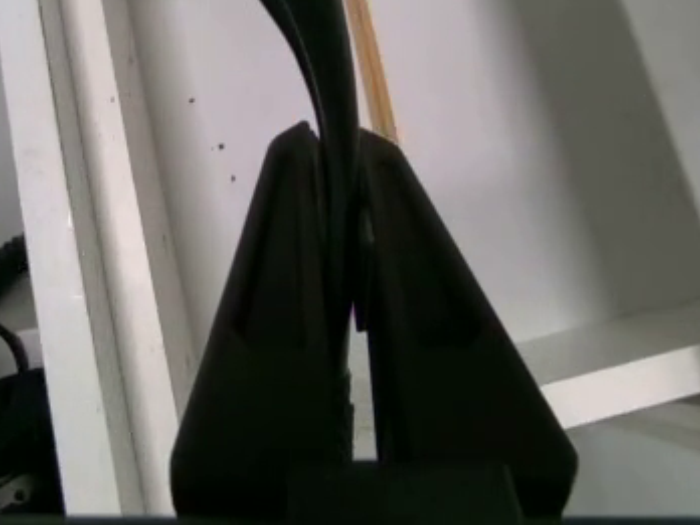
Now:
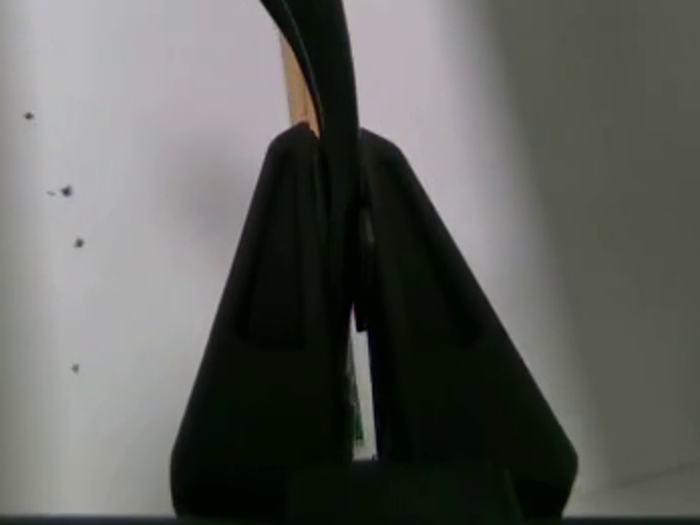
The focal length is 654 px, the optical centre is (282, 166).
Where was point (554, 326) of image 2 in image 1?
[567, 213]
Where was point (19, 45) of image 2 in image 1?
[180, 56]
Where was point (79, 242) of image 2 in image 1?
[234, 179]
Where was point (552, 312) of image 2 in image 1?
[565, 203]
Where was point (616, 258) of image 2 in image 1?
[616, 160]
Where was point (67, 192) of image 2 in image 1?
[222, 148]
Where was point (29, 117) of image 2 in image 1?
[193, 103]
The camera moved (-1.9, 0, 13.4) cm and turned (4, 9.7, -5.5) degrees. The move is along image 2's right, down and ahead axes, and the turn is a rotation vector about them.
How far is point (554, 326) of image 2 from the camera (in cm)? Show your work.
In image 1: (567, 213)
Lens distortion: small
With the camera's turn undone = (567, 213) rotated by (-4, -9.7, 5.5) degrees = (438, 276)
Disparity in x = 438 − 554 = -116 px
Pixels from centre = 438 − 282 = 156 px
Depth = (focal length × move right − pixels from centre × move ahead) / disparity = (654 × (-1.9) − 156 × 13.4) / (-116) = (-1242.6 − 2090.4) / (-116) = -3333 / (-116) = 28.7 cm
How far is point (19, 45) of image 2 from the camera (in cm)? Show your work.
In image 1: (180, 56)
Lens distortion: small
With the camera's turn undone = (180, 56) rotated by (-4, -9.7, 5.5) degrees = (74, 84)
Disparity in x = 74 − 19 = 55 px
Pixels from centre = 74 − 282 = -208 px
Depth = (focal length × move right − pixels from centre × move ahead) / disparity = (654 × (-1.9) − (-208) × 13.4) / 55 = (-1242.6 − (-2787.2)) / 55 = 1544.6 / 55 = 28.1 cm
